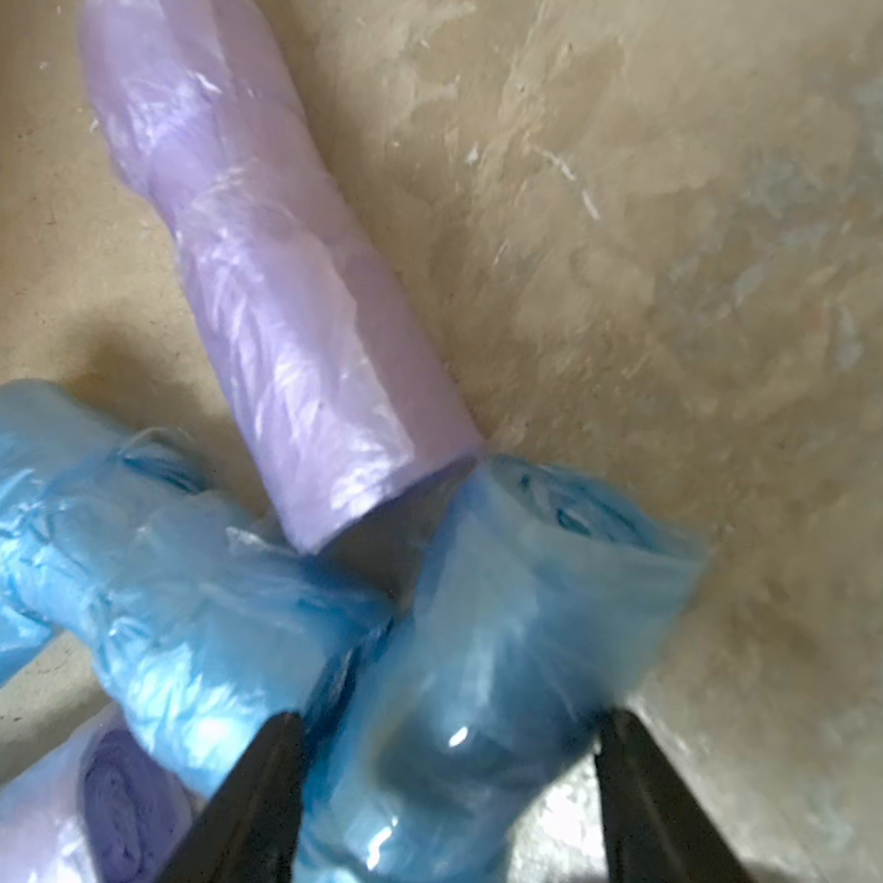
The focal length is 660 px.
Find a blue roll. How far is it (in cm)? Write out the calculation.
Pixel: (486, 662)
Edge pixels: (357, 675), (552, 783)
Apparent size = sqrt((552 - 357)^2 + (783 - 675)^2) = 223 px
Real size ≈ 3.3 cm
Distance from the camera = focal length * real size / apparent size = 660 * 3.3 / 223 = 9.8 cm
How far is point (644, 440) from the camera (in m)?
0.12
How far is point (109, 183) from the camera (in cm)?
17.0
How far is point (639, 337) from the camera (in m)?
0.12
